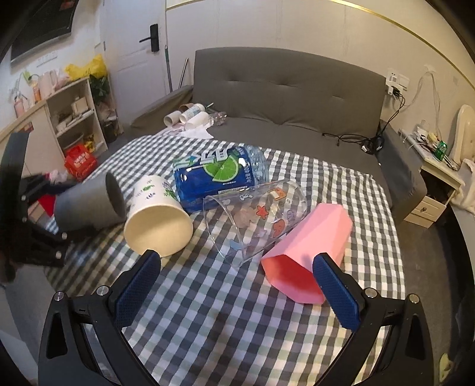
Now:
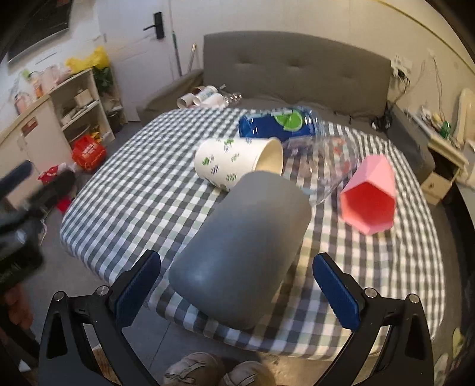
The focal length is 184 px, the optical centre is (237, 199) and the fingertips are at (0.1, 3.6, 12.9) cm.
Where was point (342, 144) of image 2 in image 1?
[284, 196]
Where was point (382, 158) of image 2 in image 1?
[339, 206]
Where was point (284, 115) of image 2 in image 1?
[216, 163]
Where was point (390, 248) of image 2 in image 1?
[323, 321]
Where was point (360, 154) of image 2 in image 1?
[321, 195]
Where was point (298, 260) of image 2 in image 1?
[203, 320]
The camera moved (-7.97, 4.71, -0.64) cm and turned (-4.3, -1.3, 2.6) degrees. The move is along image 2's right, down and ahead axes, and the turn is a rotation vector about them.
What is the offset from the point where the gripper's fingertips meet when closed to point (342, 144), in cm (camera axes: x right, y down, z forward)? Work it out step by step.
In image 1: (284, 196)
Lens distortion: too large to triangulate
Estimated depth ~ 17.9 cm
Right of the camera ~ 12.1 cm
Down from the camera ~ -6.3 cm
Offset = (right, down, depth) - fingertips = (12.1, -6.3, 17.9) - (0.1, 3.6, 12.9) = (12.0, -9.9, 5.0) cm
If I closed now, would that point be between the fingertips? no
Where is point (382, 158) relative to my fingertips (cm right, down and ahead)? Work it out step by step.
In image 1: (339, 206)
Lens distortion: too large to triangulate
Estimated depth ~ 17.2 cm
Right of the camera ~ 18.2 cm
Down from the camera ~ -5.1 cm
Offset = (right, down, depth) - fingertips = (18.2, -5.1, 17.2) - (0.1, 3.6, 12.9) = (18.1, -8.7, 4.3) cm
If I closed now, would that point be between the fingertips? no
